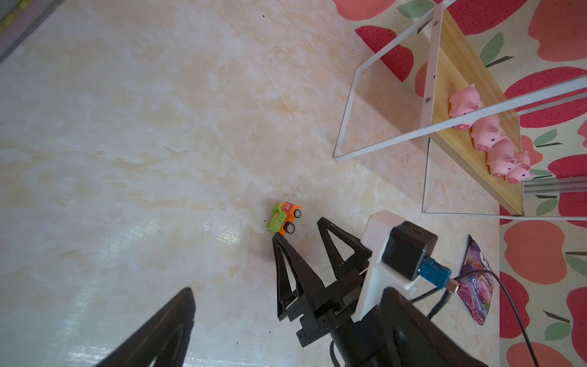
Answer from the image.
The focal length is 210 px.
The orange truck is located 8 inches from the end effector's fingertips.
